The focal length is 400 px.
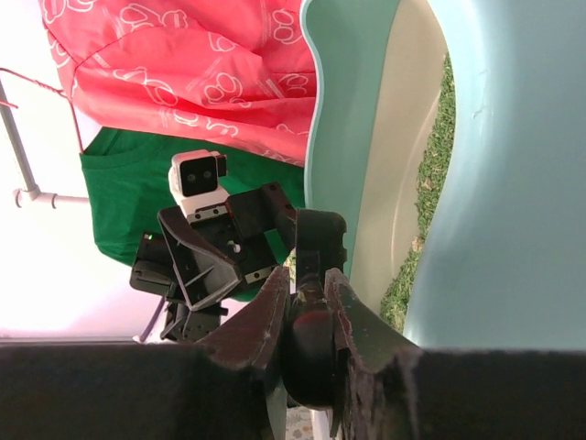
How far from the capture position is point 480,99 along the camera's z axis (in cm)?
10.9

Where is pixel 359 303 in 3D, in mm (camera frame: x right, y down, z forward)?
(19, 23, 109)

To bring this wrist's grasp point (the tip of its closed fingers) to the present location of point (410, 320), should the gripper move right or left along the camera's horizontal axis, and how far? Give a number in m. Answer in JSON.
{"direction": "right", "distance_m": 0.035}

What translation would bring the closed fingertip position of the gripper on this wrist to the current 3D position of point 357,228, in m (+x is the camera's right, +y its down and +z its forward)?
(0.066, -0.010, 0.289)

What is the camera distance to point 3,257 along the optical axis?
74.5 centimetres

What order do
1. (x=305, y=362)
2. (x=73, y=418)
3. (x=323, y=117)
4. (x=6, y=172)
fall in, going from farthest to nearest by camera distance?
(x=6, y=172) > (x=323, y=117) > (x=305, y=362) > (x=73, y=418)

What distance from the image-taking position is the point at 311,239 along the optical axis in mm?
199

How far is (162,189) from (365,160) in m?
0.303

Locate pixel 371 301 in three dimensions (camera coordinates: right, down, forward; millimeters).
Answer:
(94, 97, 469)

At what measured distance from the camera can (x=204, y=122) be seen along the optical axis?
0.419m

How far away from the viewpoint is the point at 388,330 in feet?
0.296

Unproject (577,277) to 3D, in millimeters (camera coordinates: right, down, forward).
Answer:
(88, 18, 117)

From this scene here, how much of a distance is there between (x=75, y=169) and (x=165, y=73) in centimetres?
28.4

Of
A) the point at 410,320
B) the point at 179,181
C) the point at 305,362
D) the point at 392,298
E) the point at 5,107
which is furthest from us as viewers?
the point at 5,107

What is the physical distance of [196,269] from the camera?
362 millimetres

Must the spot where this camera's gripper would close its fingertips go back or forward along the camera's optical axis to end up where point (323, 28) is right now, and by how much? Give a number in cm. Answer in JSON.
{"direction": "forward", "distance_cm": 18.2}

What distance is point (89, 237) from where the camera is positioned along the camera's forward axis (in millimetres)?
710

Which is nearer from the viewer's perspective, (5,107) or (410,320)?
(410,320)

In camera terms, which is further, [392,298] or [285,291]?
[392,298]

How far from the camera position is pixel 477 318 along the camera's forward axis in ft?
0.411

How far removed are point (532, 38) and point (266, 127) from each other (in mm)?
353

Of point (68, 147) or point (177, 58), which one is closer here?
point (177, 58)

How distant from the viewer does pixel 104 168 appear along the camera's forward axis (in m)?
0.548

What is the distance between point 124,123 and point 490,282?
40.8cm

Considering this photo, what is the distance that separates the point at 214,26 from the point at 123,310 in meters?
0.660

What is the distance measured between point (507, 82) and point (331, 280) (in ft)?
0.254

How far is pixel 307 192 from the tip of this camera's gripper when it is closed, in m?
0.249
